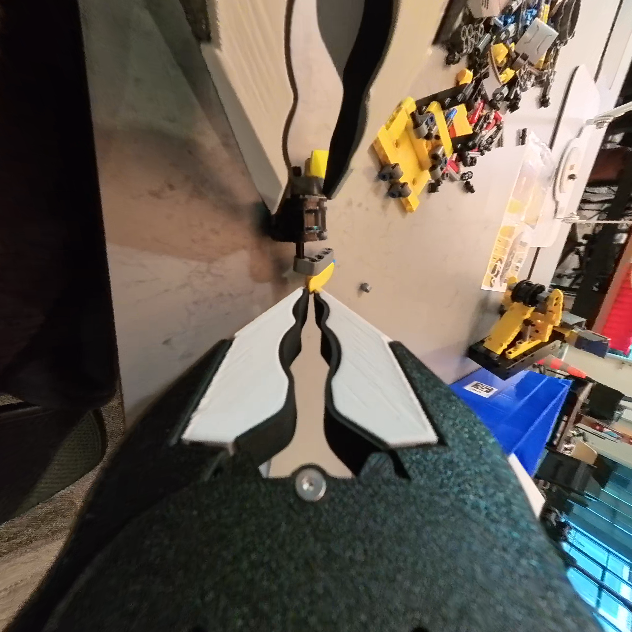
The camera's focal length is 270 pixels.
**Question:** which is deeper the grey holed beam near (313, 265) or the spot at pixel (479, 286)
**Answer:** The spot at pixel (479, 286)

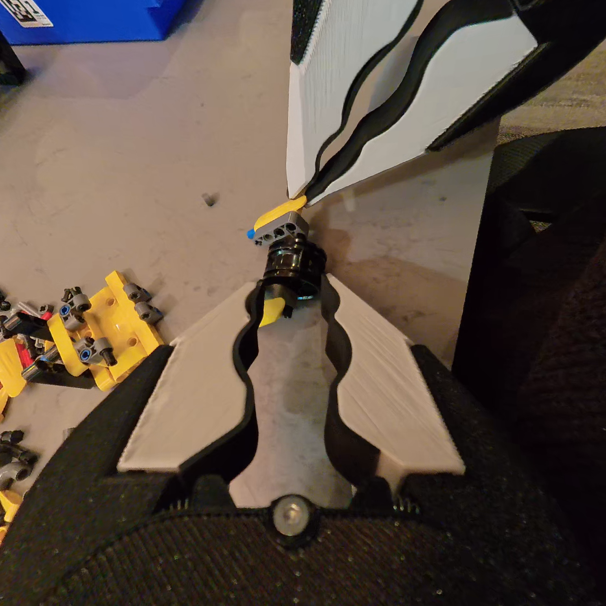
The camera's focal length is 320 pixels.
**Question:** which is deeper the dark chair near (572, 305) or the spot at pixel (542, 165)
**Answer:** The spot at pixel (542, 165)

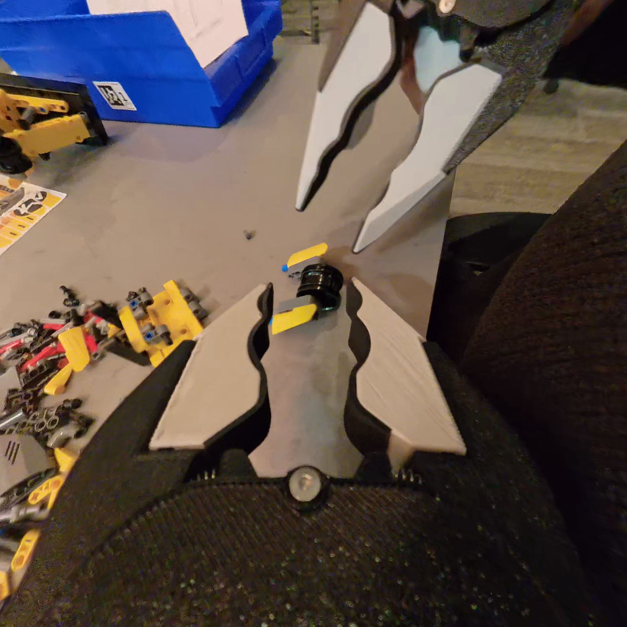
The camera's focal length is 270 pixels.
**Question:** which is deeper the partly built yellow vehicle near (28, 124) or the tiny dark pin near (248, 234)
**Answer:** The partly built yellow vehicle

